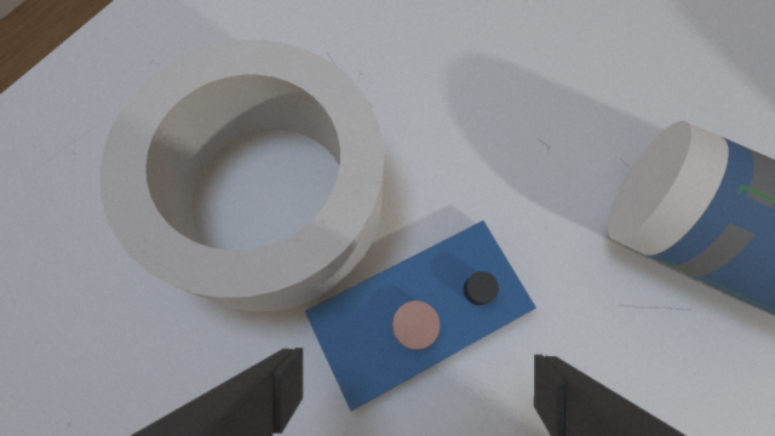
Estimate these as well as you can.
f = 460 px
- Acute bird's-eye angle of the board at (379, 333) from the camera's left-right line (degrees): 27
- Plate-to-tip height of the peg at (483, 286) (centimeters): 1
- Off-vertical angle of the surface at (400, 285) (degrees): 90
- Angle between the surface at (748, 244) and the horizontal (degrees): 44
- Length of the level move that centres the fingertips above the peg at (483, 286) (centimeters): 5
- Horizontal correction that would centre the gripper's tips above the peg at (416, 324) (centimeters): 2
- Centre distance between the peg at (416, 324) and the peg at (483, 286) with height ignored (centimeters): 3
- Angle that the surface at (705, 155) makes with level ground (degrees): 5
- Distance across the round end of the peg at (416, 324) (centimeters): 2
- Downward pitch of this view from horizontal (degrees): 72
